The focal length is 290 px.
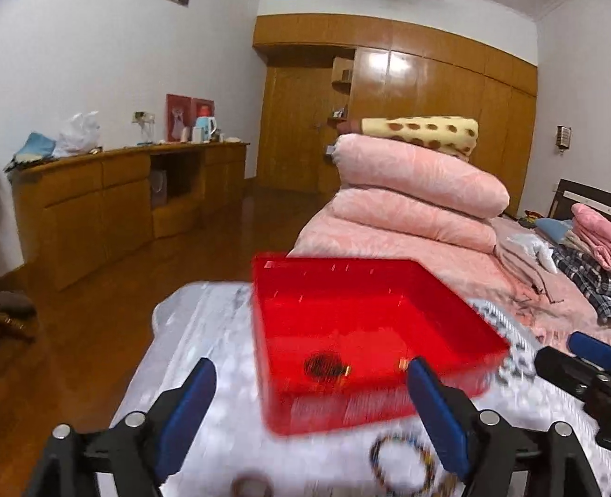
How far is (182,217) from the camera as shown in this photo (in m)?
1.876

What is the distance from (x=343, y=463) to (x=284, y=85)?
13.604 ft

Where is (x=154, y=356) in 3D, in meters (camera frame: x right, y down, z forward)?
(-0.162, 0.110, 0.259)

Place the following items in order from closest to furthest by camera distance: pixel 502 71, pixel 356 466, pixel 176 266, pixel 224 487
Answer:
pixel 224 487 < pixel 356 466 < pixel 176 266 < pixel 502 71

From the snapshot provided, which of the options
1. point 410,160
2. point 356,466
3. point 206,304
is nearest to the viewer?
point 356,466

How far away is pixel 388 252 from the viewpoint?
808 millimetres

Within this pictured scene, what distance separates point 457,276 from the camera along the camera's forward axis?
0.741 m

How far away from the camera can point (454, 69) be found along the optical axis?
8.248 feet

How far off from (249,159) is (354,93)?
5.368 feet

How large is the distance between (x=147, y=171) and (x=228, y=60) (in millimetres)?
1991

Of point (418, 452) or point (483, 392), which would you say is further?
point (483, 392)

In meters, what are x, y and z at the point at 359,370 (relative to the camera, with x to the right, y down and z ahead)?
(0.058, 0.128, 0.282)

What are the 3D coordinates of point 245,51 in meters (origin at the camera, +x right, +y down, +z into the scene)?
(-0.737, -2.451, 2.866)

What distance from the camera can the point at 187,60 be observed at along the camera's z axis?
6.723 feet

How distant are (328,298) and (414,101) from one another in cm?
317.3

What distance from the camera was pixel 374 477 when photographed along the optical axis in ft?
0.533

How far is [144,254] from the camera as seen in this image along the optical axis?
1.542 m

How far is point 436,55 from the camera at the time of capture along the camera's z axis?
2.514m

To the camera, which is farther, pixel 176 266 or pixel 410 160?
pixel 176 266

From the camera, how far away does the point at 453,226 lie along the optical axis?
0.898 m

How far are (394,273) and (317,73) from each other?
377.3 centimetres

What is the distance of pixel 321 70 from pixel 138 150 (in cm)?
287.9

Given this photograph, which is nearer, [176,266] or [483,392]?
[483,392]
